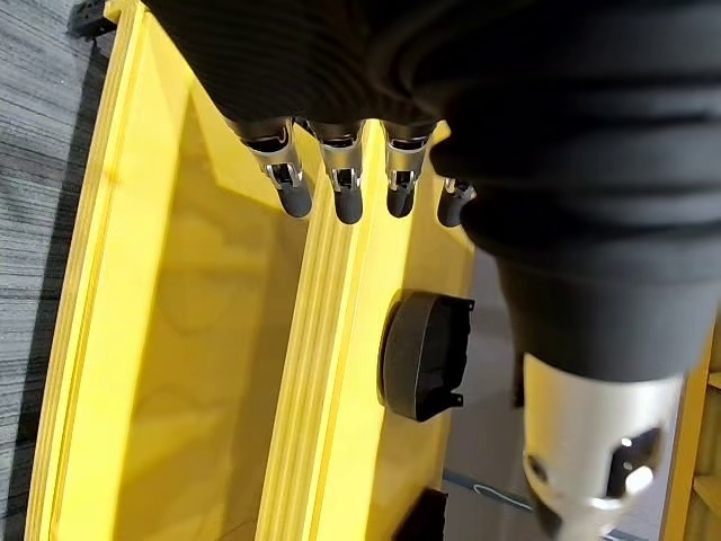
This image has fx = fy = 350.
[request] Estimate the distance between the camera and the spot at (178, 301). Don't use digits.
[reply] Forty-eight centimetres
[request] Estimate the distance between the camera and the spot at (222, 380). Don't use digits.
[reply] Fifty-six centimetres
[request] Estimate the distance between the camera and the spot at (152, 400). Don't use digits.
[reply] Forty-six centimetres
